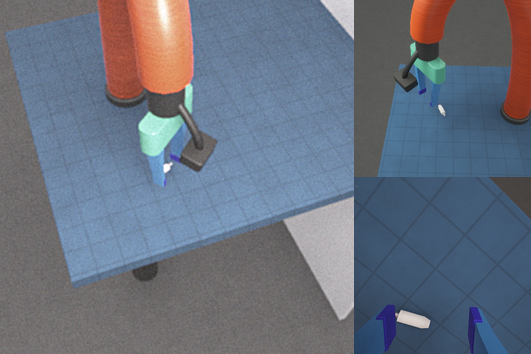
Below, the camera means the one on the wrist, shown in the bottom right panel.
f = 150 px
Compute the norm of the vector from the spot at pixel (512, 243) to the plug @ (412, 319).
[A] 0.06 metres
[B] 0.26 metres
[C] 0.13 metres
Answer: [C]
Tell me how far into the scene the spot at pixel (512, 243) sits, measured from the camera.
[A] 0.14 metres
[B] 0.26 metres
[C] 0.08 metres
[D] 0.05 metres
Answer: [A]
Quick one: depth of the plug @ (412, 319)?
[A] 0.15 metres
[B] 0.30 metres
Answer: [A]
